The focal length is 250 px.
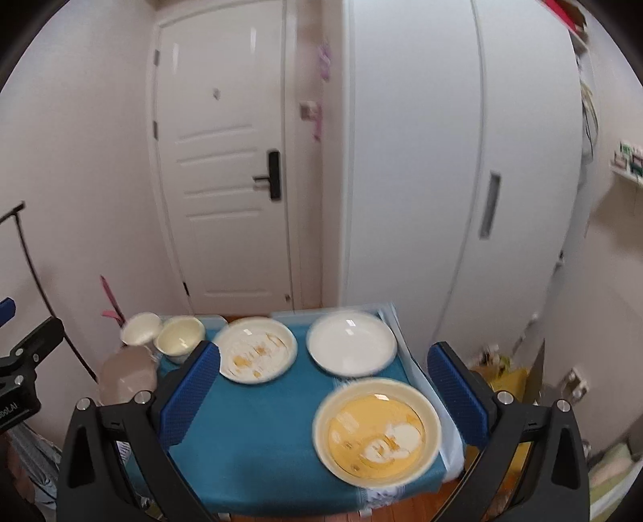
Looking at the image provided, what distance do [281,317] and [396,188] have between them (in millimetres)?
394

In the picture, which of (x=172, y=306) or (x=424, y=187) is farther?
(x=172, y=306)

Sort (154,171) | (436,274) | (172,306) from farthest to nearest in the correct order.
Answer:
(172,306), (154,171), (436,274)

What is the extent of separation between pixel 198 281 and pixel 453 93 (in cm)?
159.8

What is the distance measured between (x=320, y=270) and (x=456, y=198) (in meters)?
1.02

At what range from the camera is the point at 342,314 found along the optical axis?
1.760 feet

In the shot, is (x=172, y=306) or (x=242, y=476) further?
(x=172, y=306)

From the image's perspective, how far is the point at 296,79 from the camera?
36.96 inches

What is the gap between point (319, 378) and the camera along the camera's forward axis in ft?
1.40

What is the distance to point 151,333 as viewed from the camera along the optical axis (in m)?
0.48

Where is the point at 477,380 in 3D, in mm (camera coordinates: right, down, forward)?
(60, 41, 75)

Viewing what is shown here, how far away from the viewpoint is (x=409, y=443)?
298mm

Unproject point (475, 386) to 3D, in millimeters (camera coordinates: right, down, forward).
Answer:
(58, 43, 73)

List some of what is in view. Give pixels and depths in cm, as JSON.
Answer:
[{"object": "plain white plate", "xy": [352, 343], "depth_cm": 49.1}, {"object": "white bowl", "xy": [142, 329], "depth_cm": 47.3}, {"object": "cream bowl", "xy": [180, 339], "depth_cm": 48.1}, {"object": "cartoon plate", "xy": [257, 349], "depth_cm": 48.8}, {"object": "yellow plate", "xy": [377, 432], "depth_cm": 31.9}, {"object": "brown bowl", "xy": [127, 376], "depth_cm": 38.0}]

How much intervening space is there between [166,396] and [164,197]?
57.60 inches

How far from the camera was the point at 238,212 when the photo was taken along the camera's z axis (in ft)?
4.14

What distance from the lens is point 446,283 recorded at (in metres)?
0.68

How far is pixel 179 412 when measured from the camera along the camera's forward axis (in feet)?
0.23
